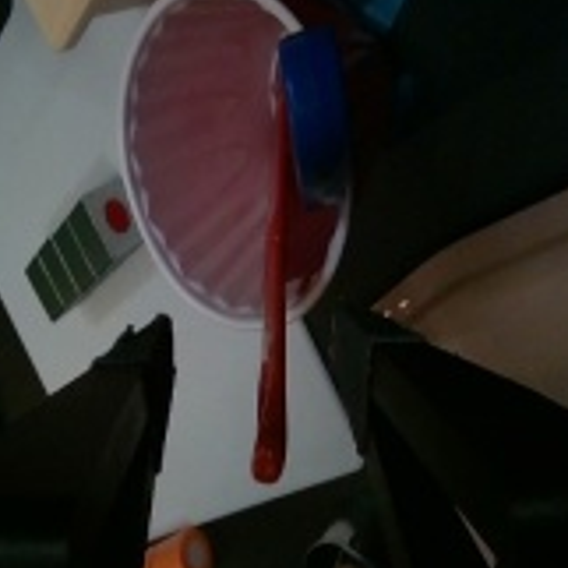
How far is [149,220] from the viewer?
0.788ft

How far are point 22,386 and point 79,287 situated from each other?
0.645ft

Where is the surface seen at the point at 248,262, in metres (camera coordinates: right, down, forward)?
(-0.017, -0.007, 0.259)

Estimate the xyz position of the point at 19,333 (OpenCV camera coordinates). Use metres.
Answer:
(-0.249, 0.035, 0.497)

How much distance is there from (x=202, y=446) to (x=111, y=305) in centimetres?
10.9

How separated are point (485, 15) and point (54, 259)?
29.2 cm

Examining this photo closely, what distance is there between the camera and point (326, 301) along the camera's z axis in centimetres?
33.4

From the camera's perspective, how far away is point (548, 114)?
0.833ft

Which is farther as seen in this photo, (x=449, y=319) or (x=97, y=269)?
(x=97, y=269)

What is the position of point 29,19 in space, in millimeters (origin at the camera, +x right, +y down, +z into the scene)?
(-185, -144, 381)

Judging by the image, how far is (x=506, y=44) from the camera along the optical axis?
0.831 feet

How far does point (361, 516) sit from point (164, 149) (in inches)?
8.93

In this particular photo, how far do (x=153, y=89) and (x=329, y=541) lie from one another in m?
0.249

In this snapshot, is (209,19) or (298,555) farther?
(298,555)

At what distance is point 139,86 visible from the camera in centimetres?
22.4

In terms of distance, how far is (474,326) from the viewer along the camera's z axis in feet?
0.973

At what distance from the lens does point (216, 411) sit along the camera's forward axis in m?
0.403

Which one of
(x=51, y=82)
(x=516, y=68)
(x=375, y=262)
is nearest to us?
(x=516, y=68)

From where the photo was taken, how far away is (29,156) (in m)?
0.421

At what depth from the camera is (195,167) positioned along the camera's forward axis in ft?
0.848

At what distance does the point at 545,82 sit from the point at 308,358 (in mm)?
172

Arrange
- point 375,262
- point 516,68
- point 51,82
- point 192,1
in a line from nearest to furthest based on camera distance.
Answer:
point 192,1
point 516,68
point 375,262
point 51,82

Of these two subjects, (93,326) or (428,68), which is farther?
(93,326)
